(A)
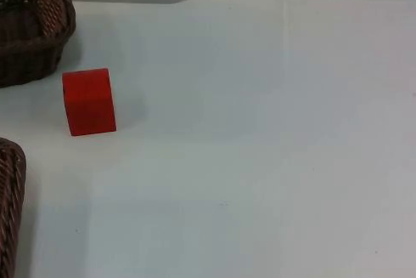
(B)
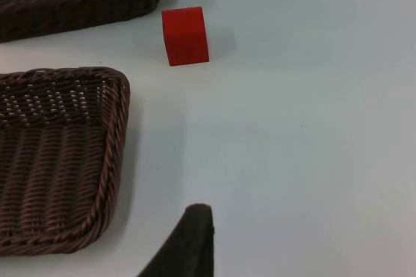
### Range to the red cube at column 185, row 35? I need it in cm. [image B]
~52.5 cm.

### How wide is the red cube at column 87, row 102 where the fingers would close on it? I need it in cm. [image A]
~4.8 cm.

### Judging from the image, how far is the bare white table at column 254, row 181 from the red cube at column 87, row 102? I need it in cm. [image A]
~18.4 cm.

